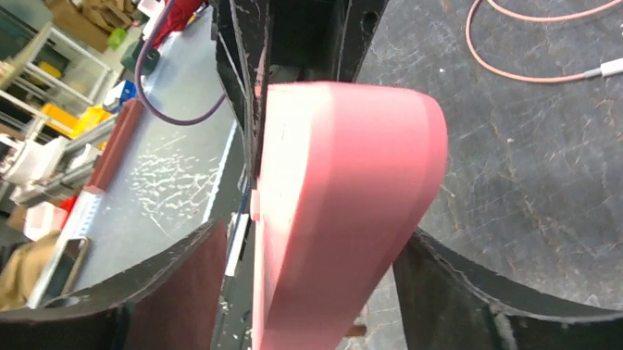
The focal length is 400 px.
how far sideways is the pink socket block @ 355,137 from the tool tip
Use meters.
It comes to 0.010 meters to the right.
